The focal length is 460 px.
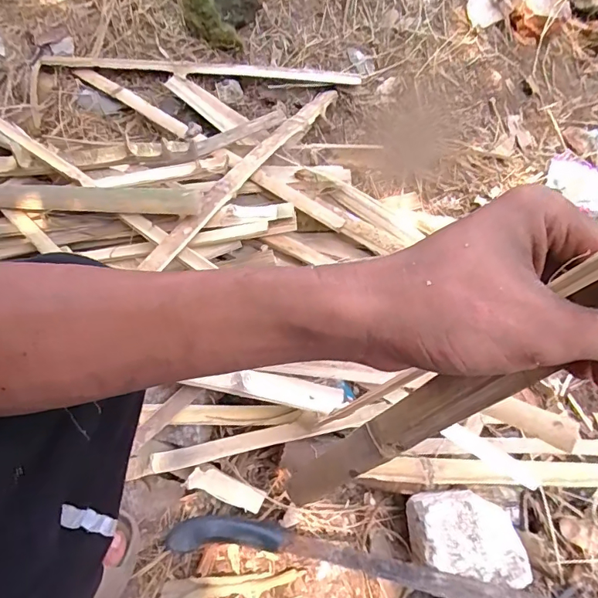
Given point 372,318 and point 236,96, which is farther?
point 236,96

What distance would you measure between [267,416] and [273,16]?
65.9 cm

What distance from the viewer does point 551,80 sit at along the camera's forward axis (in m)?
0.794

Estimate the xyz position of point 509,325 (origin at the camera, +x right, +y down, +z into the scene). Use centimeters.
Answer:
(7.5, 0.9, 17.2)

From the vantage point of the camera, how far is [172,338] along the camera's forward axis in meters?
0.208

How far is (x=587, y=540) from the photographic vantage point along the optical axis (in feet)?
1.961

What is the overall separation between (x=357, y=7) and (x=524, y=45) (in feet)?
0.938

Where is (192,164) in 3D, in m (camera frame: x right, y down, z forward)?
(-0.134, -0.170, 0.568)

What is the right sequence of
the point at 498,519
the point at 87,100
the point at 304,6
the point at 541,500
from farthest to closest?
the point at 304,6, the point at 87,100, the point at 541,500, the point at 498,519

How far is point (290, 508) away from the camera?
572mm

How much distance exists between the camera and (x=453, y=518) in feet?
1.746

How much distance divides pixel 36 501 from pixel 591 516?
635 millimetres

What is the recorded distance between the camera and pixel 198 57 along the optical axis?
73.7 centimetres

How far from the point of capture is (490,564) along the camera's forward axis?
0.525 m

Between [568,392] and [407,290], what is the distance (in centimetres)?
58.5

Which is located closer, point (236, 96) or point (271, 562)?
point (271, 562)

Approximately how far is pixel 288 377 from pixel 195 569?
0.801 feet

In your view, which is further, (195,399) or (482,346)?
(195,399)

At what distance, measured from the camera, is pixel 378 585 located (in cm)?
56.2

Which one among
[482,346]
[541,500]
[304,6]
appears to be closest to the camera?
[482,346]

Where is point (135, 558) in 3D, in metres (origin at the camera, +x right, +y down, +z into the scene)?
(-0.189, 0.298, 0.531)

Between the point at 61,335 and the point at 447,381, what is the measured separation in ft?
0.703

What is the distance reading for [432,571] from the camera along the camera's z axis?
51.4cm
